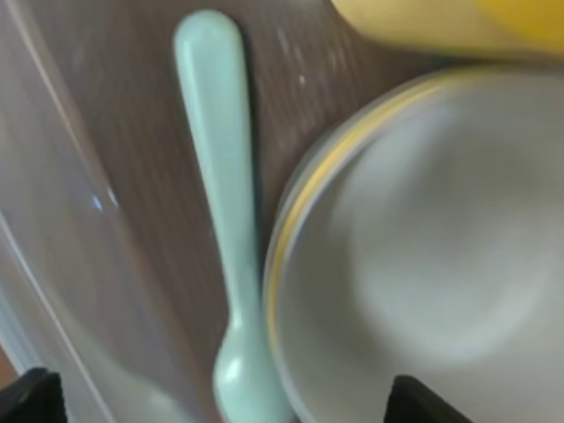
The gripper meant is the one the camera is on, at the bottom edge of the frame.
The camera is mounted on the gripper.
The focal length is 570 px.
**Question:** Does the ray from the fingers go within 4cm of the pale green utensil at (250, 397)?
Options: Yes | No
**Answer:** No

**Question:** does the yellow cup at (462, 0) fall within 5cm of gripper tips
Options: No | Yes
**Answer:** No

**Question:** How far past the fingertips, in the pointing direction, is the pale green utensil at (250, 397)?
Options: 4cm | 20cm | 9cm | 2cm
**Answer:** 9cm

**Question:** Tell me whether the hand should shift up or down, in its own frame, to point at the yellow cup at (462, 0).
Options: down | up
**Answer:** up

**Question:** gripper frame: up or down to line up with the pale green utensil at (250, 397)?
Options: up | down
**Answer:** down

